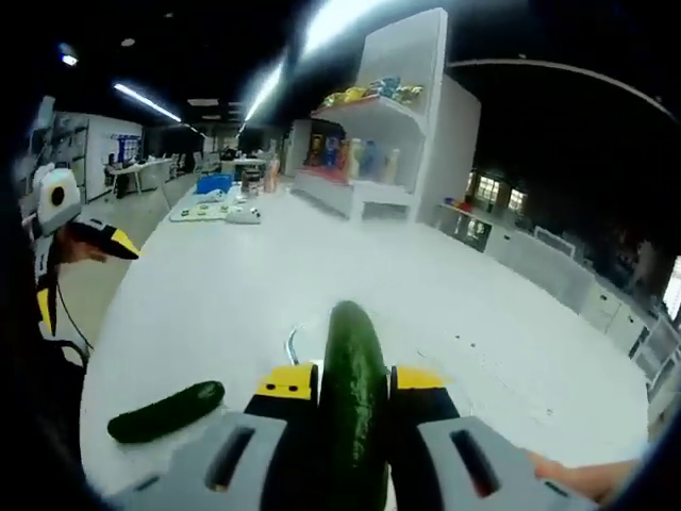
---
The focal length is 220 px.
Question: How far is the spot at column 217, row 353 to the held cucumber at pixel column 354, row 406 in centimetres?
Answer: 24.3 centimeters

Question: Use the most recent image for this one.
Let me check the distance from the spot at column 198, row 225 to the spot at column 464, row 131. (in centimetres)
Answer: 347.5 centimeters

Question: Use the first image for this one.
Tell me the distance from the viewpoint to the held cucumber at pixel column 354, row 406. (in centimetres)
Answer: 7.6 centimeters

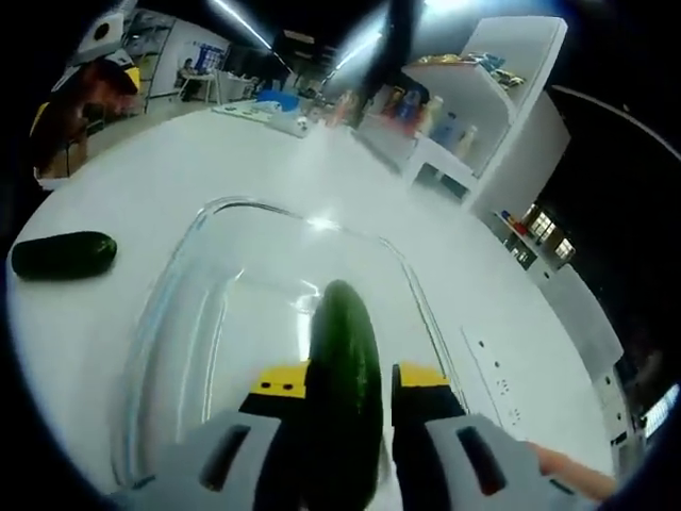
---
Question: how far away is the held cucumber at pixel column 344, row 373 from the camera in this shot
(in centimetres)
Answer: 9.2 centimeters

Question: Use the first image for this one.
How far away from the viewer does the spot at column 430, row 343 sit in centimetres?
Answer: 33.3 centimeters

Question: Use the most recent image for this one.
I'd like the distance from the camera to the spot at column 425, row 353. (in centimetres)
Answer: 18.4 centimeters

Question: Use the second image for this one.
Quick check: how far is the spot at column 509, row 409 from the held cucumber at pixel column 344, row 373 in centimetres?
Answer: 22.5 centimeters

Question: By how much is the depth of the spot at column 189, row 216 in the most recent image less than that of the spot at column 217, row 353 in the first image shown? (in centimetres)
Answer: 5.2 centimeters

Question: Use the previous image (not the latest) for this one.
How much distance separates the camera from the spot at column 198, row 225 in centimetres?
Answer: 60.6 centimeters

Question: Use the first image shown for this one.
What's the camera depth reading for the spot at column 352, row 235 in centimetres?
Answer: 75.2 centimeters

